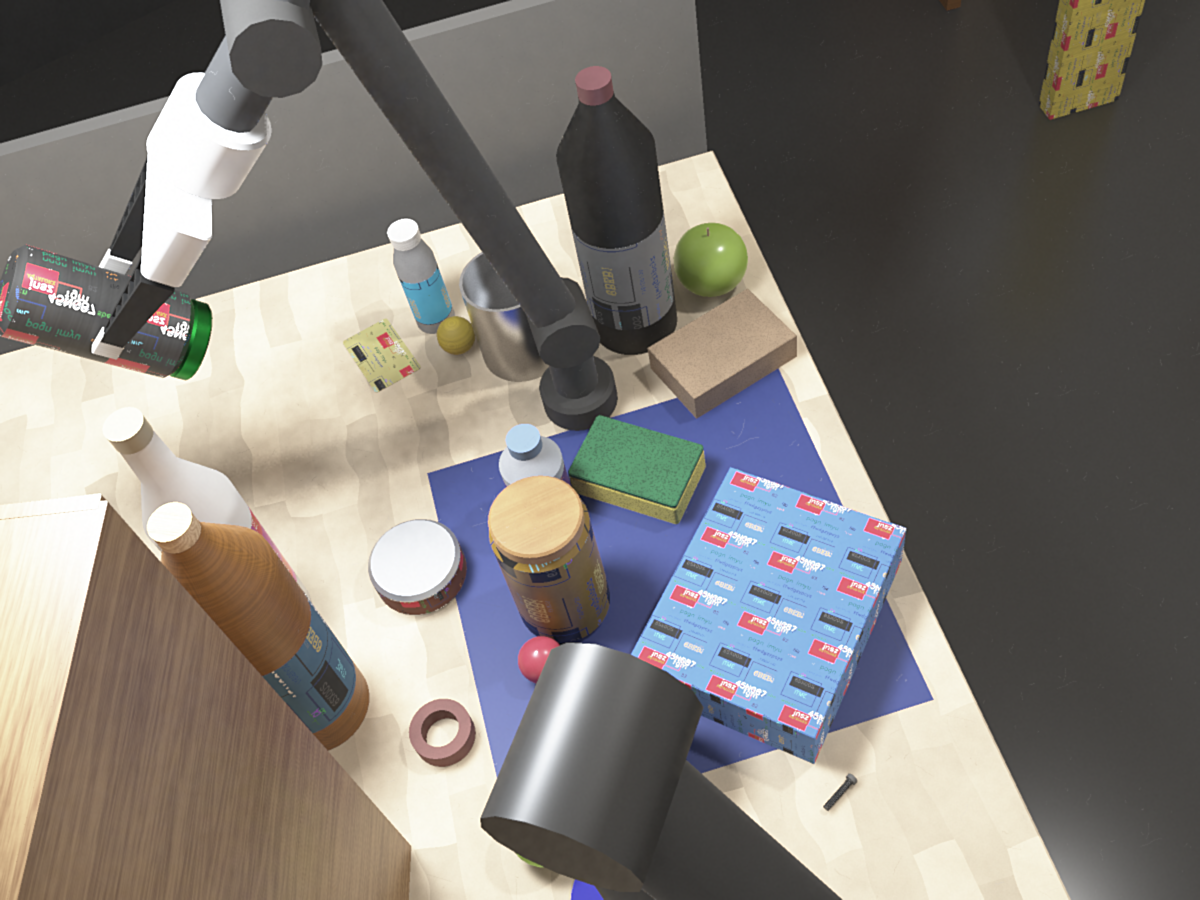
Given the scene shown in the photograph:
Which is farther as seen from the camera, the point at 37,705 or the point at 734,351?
the point at 734,351

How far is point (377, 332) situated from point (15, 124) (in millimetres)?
2198

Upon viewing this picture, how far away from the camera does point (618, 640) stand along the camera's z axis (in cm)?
105.8

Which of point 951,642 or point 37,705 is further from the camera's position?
point 951,642

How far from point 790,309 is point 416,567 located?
4.642 ft

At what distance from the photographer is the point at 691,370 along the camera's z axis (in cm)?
117.1

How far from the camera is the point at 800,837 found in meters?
0.943

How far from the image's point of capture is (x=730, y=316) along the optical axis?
120.2 centimetres

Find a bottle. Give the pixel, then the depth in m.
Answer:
(265, 618), 0.867 m

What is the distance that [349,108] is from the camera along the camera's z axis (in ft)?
4.257

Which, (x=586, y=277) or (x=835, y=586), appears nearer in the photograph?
(x=835, y=586)

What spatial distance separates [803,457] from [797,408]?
57mm

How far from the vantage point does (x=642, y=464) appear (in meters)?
1.116

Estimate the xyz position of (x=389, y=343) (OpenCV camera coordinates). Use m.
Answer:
(-0.222, -0.112, 1.287)

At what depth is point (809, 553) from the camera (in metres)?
1.016

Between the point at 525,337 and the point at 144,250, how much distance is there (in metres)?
0.416

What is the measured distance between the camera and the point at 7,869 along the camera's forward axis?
0.458m

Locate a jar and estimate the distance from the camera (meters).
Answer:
(549, 558), 0.945 meters

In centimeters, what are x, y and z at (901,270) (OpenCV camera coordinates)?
(58.4, -34.8, 236.1)
